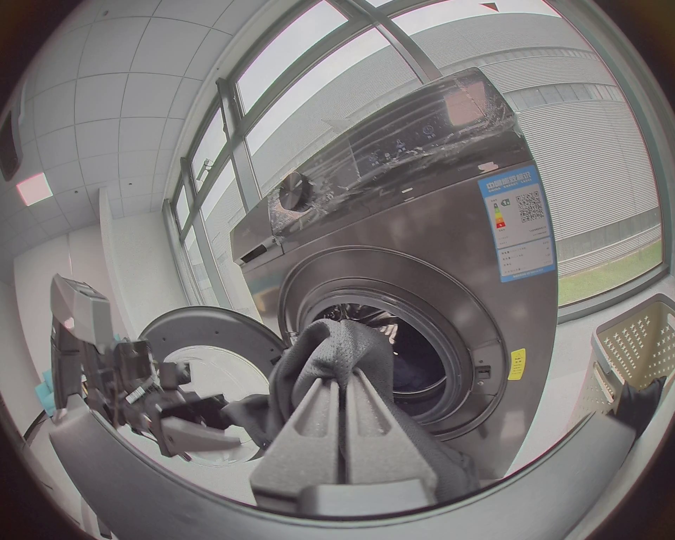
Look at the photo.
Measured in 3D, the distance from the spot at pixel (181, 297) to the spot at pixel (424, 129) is 168.9 inches.
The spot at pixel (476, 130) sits 4.8 inches from the camera.
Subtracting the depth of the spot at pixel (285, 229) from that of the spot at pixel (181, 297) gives 103.1 inches.
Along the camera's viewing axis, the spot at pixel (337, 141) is 8.5 inches out.
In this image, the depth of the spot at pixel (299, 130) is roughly 43.1 inches.
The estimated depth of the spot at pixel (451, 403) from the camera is 9.1 inches.
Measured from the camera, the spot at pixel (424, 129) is 5.9 inches away.
